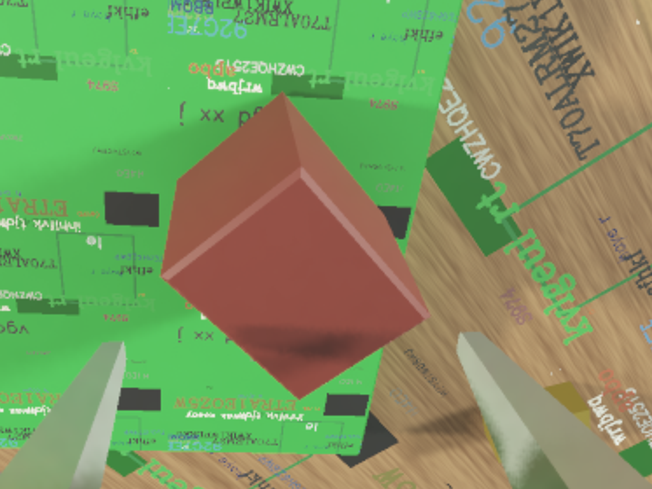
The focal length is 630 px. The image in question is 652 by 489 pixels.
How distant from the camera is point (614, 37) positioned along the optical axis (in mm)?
228

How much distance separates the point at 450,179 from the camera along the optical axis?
0.805 ft

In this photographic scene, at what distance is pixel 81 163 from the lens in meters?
0.194

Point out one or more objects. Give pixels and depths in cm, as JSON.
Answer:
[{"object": "block", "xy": [289, 252], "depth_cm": 14.8}, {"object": "book", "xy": [130, 77], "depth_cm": 18.3}]

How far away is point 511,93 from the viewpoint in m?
0.232

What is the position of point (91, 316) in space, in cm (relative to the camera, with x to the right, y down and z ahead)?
(-8.6, 2.7, 22.2)

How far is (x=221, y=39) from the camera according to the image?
182 mm

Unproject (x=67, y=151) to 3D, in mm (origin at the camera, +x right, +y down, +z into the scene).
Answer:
(-81, -29, 191)

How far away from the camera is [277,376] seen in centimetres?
16.7

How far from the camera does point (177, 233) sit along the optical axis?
0.163 meters

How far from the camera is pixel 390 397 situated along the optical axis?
0.298 metres
